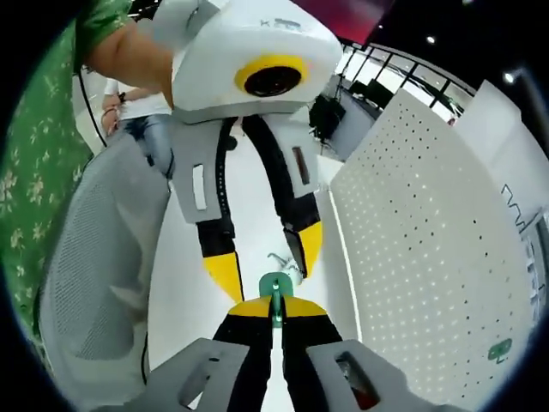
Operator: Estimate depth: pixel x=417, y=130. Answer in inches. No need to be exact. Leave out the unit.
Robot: 10
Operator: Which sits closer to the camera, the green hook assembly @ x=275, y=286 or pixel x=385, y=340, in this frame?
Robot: green hook assembly @ x=275, y=286
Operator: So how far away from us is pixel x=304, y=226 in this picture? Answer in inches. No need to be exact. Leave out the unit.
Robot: 5
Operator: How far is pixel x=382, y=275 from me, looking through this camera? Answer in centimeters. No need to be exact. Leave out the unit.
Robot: 30
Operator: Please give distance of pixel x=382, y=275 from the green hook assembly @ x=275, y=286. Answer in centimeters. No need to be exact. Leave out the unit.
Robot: 28
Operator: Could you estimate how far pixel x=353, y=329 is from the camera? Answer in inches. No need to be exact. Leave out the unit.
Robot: 13
